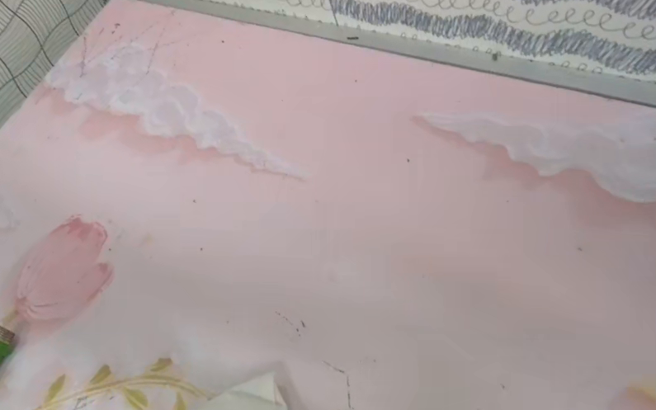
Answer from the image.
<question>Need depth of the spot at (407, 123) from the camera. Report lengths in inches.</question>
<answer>about 20.2 in</answer>
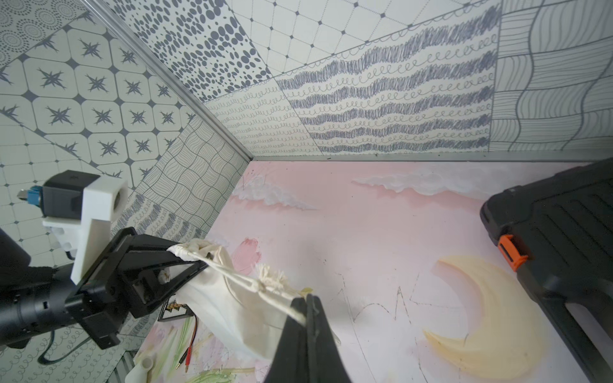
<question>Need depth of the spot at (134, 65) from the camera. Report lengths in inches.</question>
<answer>about 25.4 in</answer>
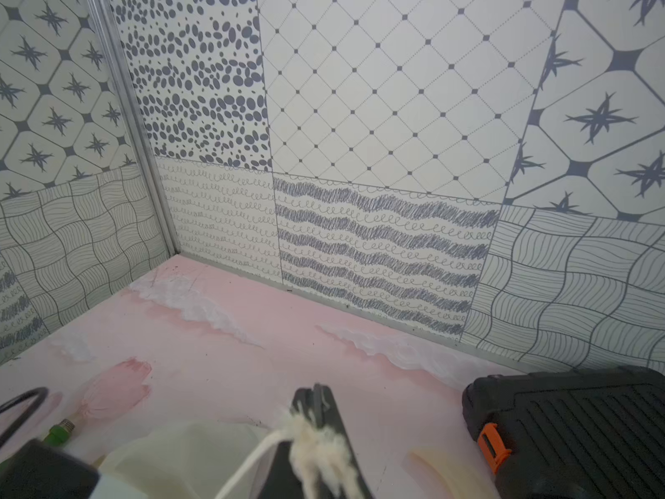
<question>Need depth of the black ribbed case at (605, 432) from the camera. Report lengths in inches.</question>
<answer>about 14.1 in</answer>
